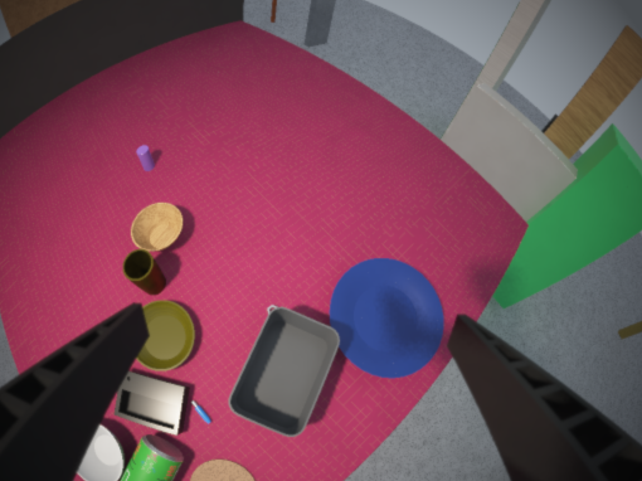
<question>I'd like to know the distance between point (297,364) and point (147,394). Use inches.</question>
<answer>9 inches.</answer>
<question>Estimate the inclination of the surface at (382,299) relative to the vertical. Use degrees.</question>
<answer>90 deg.</answer>
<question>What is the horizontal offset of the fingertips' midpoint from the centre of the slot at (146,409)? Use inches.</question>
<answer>8 inches.</answer>
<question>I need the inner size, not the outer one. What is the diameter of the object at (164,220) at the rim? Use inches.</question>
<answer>4 inches.</answer>
